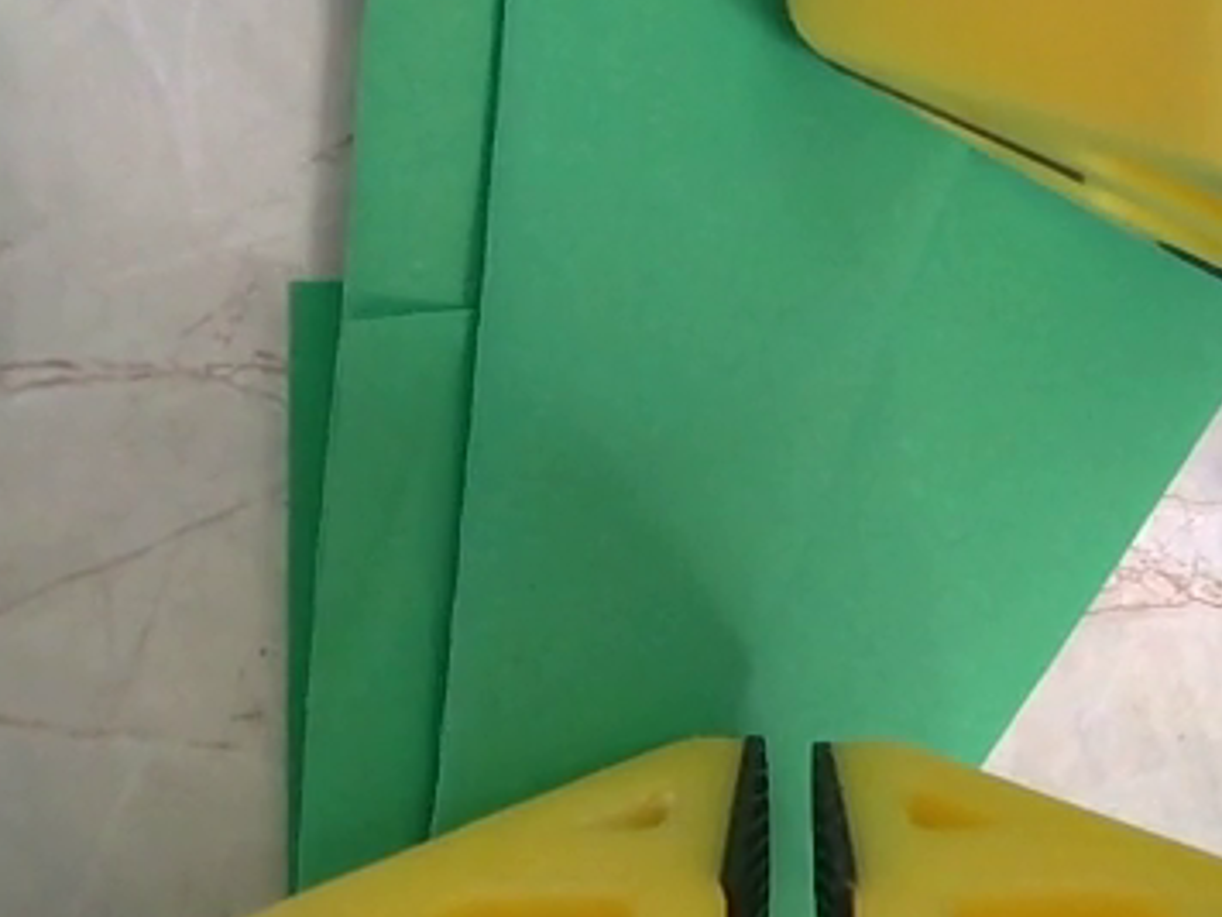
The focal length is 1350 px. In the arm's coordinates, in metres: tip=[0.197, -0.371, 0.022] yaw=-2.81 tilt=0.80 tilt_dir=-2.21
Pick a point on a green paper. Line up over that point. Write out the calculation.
Green paper: pixel (839, 406)
Spot straight below the gripper: (739, 787)
Gap right in the image ~ 0.008 m
Gap up in the image ~ 0.028 m
Image right, in the arm's axes = (cos(yaw), sin(yaw)) = (cos(-2.81), sin(-2.81)) = (-0.946, -0.326)
Image up, in the arm's axes = (-sin(yaw), cos(yaw)) = (0.326, -0.946)
Move = gap right * image right + gap up * image up = 0.008 * (-0.946, -0.326) + 0.028 * (0.326, -0.946) = (0.002, -0.029) m
Goal = tip + move = (0.197, -0.371) + (0.002, -0.029) = (0.199, -0.400) m
Distance to move = sqrt(0.002**2 + (-0.029)**2) = 0.029 m
Lined up already (within 0.02 m)? 0.029 >= 0.02, so no
